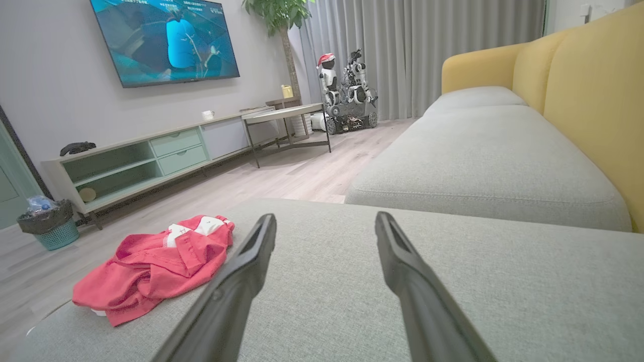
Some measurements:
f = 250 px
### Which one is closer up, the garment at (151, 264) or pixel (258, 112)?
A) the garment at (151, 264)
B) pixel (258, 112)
A) the garment at (151, 264)

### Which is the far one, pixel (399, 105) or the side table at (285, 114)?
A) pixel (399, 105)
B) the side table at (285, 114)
A) pixel (399, 105)

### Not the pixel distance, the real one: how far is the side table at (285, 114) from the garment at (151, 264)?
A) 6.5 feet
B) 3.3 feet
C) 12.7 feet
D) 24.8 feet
A) 6.5 feet

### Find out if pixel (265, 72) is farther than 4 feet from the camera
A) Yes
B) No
A) Yes

